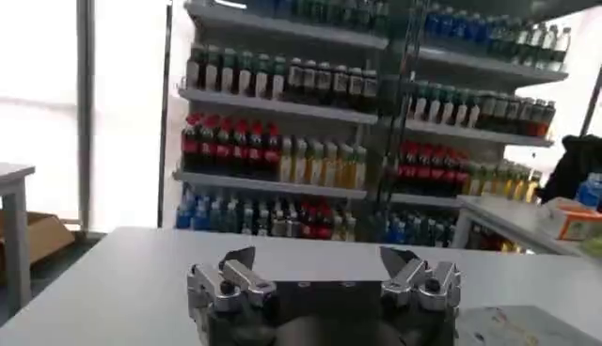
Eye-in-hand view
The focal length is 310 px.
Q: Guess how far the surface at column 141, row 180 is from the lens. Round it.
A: about 194 cm
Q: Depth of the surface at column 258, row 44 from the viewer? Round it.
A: about 158 cm
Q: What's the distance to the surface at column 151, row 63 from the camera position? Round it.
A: about 181 cm
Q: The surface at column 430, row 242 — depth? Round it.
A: about 160 cm
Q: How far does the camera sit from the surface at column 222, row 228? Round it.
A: about 142 cm
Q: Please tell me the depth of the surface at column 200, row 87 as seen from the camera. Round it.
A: about 134 cm
